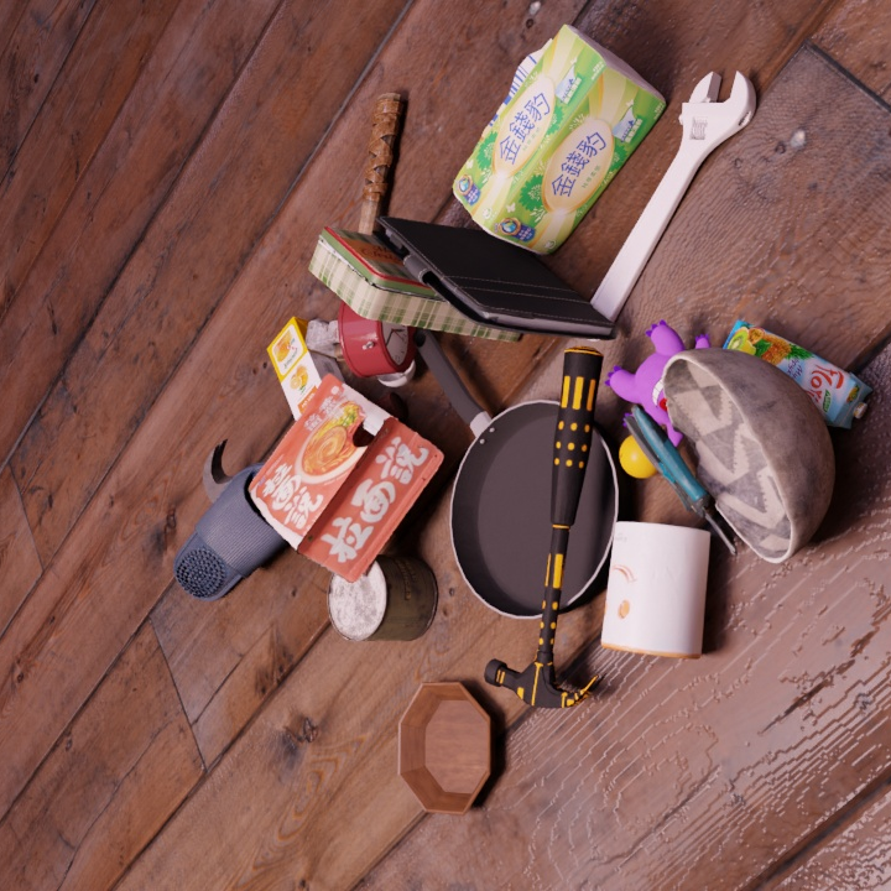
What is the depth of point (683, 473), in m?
0.945
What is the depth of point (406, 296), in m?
1.077
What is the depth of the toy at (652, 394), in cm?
98.0
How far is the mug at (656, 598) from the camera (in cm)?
94.4
